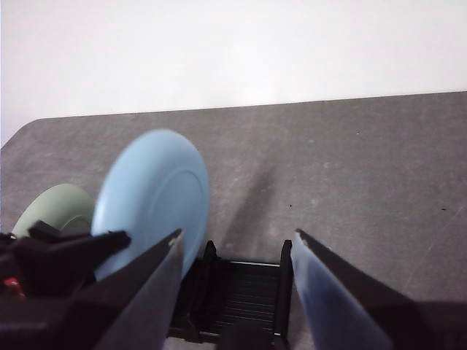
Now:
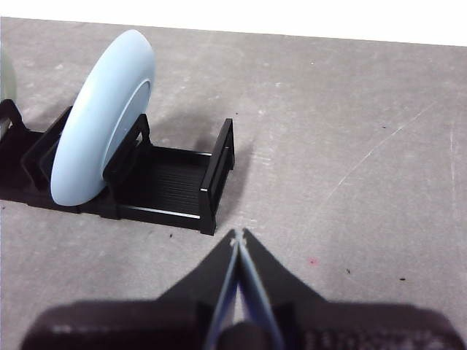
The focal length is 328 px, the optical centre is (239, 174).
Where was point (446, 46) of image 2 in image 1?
out of view
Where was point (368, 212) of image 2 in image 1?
hidden
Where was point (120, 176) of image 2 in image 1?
[198, 303]
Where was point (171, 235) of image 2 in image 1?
out of view
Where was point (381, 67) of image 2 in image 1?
[431, 129]
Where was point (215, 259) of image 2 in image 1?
on the gripper
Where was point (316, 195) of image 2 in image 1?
hidden
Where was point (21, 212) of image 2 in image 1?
hidden
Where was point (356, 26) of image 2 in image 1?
[398, 83]
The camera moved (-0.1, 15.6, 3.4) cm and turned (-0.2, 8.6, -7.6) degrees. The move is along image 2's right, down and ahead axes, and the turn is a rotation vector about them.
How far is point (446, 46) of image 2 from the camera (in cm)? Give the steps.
Match in image 1: out of view, so can't triangulate
Depth by eye ≈ 66.5 cm
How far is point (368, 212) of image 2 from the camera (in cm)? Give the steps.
Match in image 1: hidden, so can't triangulate
Depth by eye ≈ 39.2 cm
